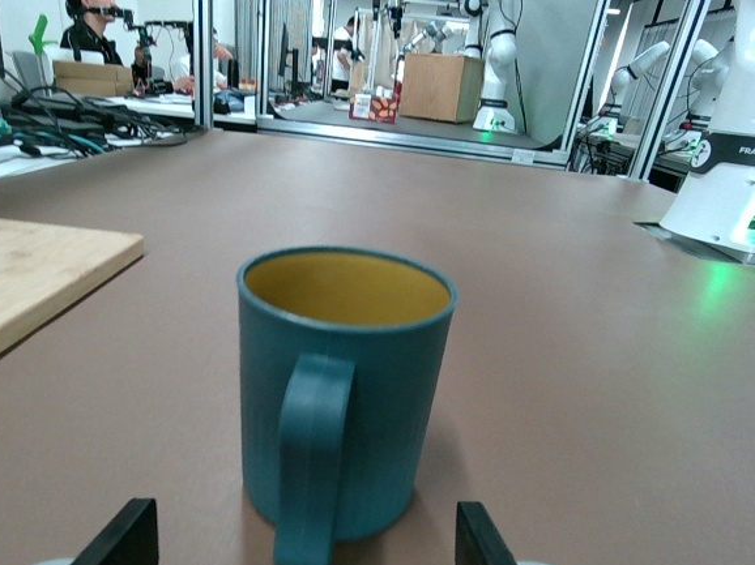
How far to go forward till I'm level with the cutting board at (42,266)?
8.4 in
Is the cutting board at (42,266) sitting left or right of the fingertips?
left
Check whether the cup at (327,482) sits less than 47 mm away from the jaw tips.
yes
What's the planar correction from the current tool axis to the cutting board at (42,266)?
left by 8.3 in; up by 3.2 in
